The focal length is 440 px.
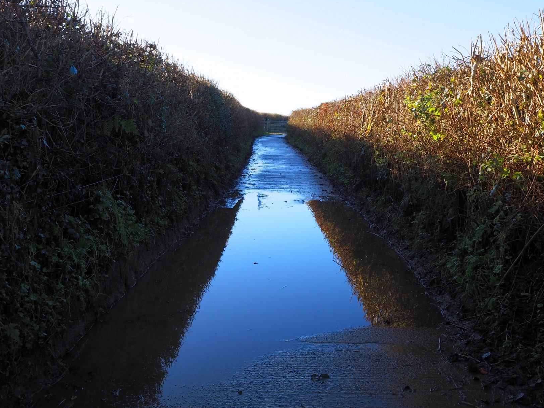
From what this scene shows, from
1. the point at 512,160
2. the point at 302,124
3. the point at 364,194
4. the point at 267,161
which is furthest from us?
the point at 302,124

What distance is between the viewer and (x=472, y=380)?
3756mm

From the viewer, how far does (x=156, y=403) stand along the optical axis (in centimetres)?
345

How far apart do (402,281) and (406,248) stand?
1272 mm

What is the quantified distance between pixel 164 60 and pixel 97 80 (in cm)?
527

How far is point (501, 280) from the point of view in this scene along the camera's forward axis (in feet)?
14.8

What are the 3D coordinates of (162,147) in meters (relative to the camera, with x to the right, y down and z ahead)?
(-2.00, -1.03, 8.05)

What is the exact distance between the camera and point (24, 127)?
13.0 ft

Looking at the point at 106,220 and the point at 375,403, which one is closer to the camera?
the point at 375,403

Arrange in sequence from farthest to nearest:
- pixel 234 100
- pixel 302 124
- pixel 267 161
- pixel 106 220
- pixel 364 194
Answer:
pixel 302 124, pixel 234 100, pixel 267 161, pixel 364 194, pixel 106 220

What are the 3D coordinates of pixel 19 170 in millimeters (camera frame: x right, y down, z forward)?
(-2264, -299, 3970)

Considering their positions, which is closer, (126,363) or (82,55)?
(126,363)

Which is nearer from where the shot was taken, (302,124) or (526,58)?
(526,58)

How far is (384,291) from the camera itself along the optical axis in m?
5.91

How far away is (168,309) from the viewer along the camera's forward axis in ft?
17.3

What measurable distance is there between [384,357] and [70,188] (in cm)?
384

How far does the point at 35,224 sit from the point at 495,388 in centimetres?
436

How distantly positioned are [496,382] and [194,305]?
11.1 feet

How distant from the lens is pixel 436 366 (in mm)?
3984

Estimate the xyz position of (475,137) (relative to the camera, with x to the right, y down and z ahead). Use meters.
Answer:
(2.48, -0.81, 5.31)

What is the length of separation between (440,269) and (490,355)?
2093 millimetres

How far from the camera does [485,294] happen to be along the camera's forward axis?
190 inches

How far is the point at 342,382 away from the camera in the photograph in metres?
3.74
